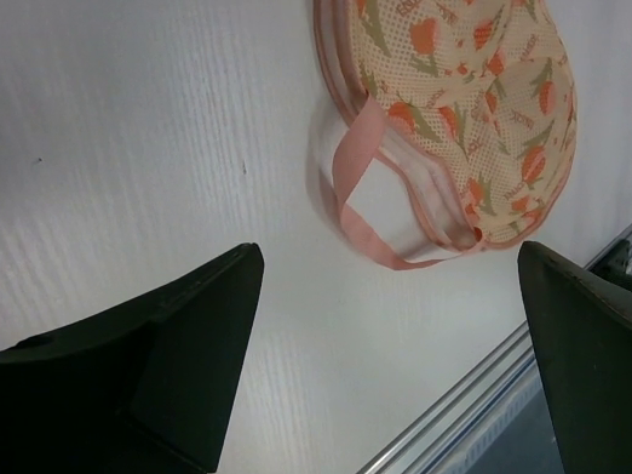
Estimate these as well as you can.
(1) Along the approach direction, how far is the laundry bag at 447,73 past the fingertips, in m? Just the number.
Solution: 0.171
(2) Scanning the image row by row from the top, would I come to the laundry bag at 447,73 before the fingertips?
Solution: yes
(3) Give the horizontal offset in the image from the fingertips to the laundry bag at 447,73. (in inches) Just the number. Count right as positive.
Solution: 1.4
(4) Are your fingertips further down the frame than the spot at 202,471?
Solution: no
